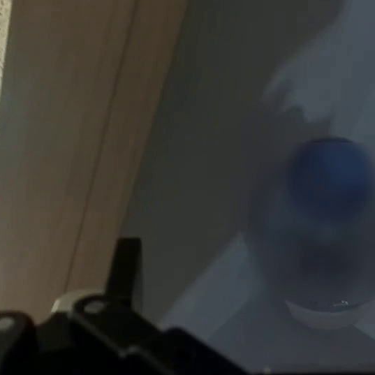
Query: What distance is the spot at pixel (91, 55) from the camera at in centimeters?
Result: Close to 16.0 centimeters.
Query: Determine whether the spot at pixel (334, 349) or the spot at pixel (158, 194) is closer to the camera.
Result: I'd say the spot at pixel (158, 194).
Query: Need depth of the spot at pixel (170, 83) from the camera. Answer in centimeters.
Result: It's 14.9 centimeters away.
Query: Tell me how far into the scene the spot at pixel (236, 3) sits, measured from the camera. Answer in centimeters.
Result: That's 15.6 centimeters.
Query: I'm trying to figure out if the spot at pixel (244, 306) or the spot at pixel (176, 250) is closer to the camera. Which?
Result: The nearer one is the spot at pixel (176, 250).
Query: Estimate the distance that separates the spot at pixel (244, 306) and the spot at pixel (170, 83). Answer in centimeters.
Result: I get 28.9 centimeters.
